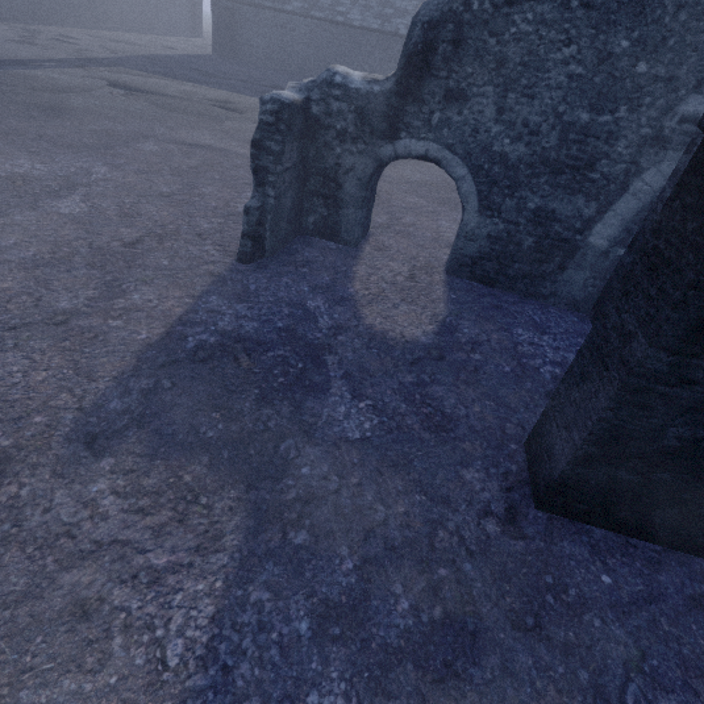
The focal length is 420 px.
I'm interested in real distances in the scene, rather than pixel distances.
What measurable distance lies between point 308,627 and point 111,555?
41.7 inches

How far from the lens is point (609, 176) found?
4547 mm

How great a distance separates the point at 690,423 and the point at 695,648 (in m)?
1.23

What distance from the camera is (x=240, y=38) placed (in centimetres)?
2502

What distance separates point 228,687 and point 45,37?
26.1 m

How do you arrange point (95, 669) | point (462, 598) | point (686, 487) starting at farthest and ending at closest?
point (686, 487) → point (462, 598) → point (95, 669)

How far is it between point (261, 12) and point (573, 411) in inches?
1180

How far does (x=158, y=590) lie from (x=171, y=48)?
1223 inches

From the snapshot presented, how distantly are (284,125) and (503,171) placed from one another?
2489 millimetres

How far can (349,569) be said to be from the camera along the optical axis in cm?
229

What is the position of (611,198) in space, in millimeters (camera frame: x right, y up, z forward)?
(2846, 1692, 4654)

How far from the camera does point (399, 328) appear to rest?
171 inches

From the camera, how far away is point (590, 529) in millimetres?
2781

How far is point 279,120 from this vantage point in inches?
174

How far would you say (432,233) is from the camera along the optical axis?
6812mm

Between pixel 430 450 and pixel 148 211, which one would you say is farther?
pixel 148 211

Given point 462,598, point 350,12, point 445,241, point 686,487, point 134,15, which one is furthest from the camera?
point 134,15

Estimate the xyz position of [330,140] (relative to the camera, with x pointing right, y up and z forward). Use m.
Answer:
(-0.25, 2.55, 5.06)

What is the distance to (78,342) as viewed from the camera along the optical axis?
131 inches

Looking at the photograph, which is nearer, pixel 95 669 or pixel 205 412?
pixel 95 669

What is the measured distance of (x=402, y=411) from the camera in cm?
336

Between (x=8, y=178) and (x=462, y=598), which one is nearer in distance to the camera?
(x=462, y=598)

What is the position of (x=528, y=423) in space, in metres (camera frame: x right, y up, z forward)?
(1.47, -0.59, 3.52)
